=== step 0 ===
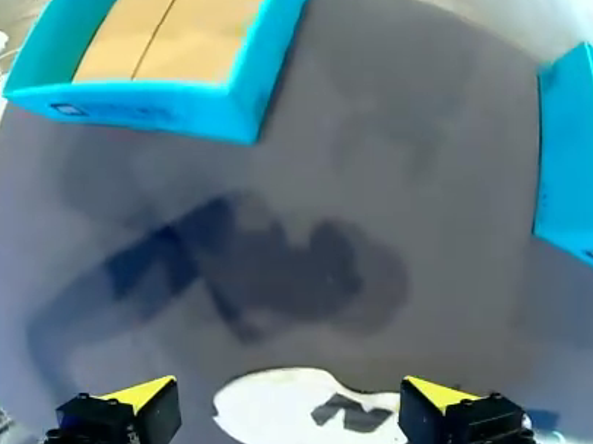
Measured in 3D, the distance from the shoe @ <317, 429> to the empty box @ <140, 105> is 39.5 centimeters.
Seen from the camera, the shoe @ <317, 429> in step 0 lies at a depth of 27.4 centimeters.
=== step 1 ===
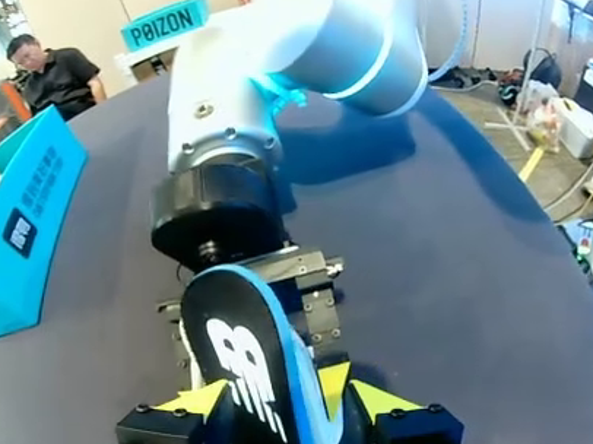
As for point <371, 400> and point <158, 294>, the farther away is point <158, 294>.
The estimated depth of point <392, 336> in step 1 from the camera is 22.7 centimeters.
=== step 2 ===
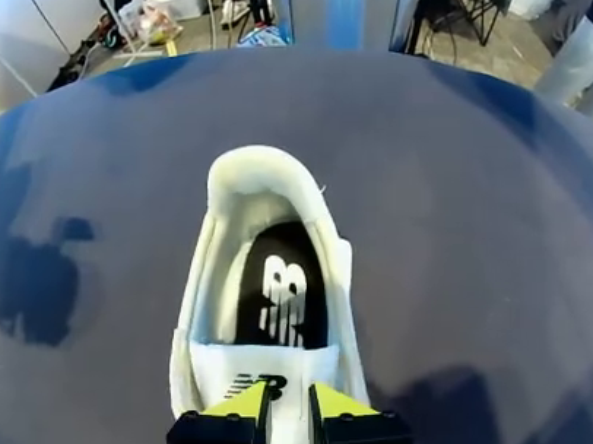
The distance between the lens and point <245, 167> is 12.3 centimeters.
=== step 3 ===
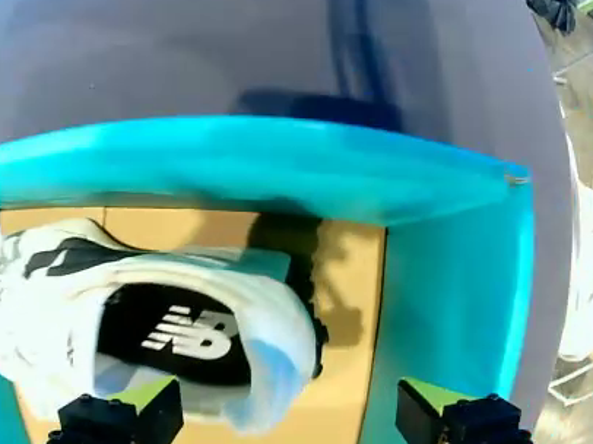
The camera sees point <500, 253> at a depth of 9.2 centimeters.
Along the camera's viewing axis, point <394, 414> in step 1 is 7.4 centimeters out.
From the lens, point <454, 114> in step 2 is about 27.8 centimeters away.
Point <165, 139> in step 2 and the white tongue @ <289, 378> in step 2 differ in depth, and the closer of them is the white tongue @ <289, 378> in step 2.
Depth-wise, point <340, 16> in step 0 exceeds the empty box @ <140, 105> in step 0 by 9.6 centimeters.
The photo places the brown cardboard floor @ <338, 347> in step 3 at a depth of 21.0 centimeters.
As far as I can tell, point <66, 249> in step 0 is 37.7 centimeters from the camera.
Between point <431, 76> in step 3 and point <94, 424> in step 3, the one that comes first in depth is point <94, 424> in step 3.
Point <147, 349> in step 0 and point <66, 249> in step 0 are 20.3 centimeters apart.
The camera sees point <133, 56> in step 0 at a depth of 38.8 centimeters.
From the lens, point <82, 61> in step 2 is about 170.7 centimeters away.
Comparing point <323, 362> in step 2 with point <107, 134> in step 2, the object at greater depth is point <107, 134> in step 2.
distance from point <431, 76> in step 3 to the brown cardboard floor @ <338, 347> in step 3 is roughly 24.2 centimeters
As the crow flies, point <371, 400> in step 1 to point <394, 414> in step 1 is 1.4 centimeters.
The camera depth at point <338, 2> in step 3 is 23.6 centimeters.
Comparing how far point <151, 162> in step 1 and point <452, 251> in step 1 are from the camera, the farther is point <151, 162> in step 1.
